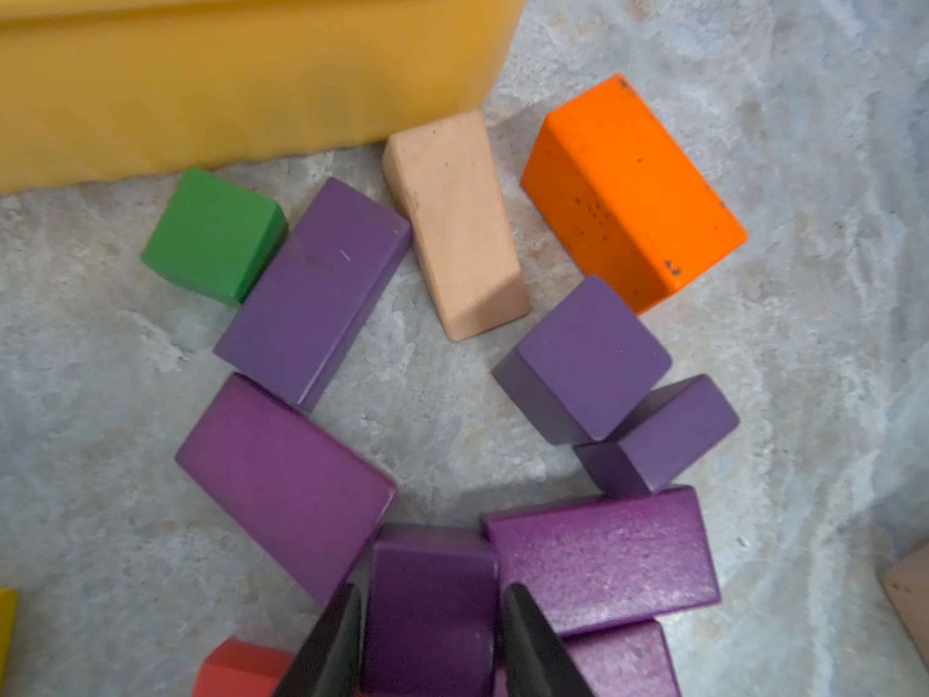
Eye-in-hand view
I'm curious how wide the tan bar is.

About 3.0 cm.

Which sits in front relative to the camera, the small purple brick or the green cube?

The small purple brick.

What distance is the tan bar from the camera at?

About 12.5 cm.

What distance separates the tan bar at pixel x=456, y=223 from the orange block at pixel x=633, y=192?

About 5.0 cm.

